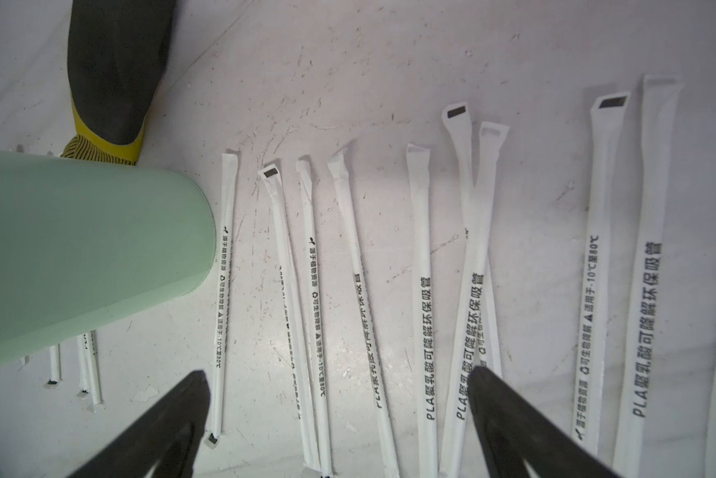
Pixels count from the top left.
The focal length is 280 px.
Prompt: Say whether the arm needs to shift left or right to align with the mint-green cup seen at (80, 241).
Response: left

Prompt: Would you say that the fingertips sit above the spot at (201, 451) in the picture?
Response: yes

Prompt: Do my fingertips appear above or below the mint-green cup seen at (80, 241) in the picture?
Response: below

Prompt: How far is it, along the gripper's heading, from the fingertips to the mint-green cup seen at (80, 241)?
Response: 5.7 centimetres

